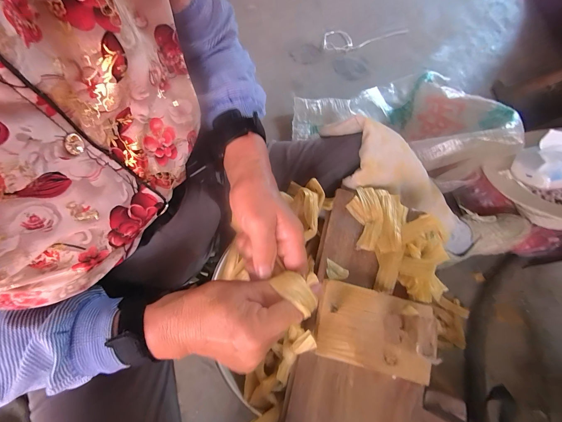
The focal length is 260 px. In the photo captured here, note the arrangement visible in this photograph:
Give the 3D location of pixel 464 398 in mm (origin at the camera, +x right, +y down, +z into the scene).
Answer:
(418, 426, 585)

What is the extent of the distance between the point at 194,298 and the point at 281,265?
0.084m

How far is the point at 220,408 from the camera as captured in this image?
21.86 inches

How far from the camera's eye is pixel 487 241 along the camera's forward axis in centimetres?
62.3

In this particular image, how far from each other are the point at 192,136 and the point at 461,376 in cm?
77.5

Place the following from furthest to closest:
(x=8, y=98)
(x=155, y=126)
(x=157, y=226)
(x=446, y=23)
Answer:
(x=446, y=23), (x=157, y=226), (x=155, y=126), (x=8, y=98)

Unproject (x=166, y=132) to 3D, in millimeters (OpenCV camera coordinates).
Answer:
(-102, -70, 228)

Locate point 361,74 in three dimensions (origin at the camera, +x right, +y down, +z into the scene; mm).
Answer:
(286, -486, 915)

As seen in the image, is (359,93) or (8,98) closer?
(8,98)

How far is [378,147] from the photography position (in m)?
0.400

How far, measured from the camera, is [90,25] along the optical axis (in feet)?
0.497

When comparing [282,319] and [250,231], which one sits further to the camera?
[250,231]

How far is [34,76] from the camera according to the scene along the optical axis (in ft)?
0.453

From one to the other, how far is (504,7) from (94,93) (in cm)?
177.6

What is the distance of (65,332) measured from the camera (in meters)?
0.207

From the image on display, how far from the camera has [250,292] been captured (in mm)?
228

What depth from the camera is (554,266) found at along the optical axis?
637 mm

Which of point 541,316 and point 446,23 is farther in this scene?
point 446,23

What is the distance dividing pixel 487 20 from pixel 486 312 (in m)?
1.300

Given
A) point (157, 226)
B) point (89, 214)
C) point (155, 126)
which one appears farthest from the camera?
point (157, 226)

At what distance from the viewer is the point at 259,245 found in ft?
0.760

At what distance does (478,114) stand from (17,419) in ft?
3.689

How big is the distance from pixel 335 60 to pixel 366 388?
1004 mm
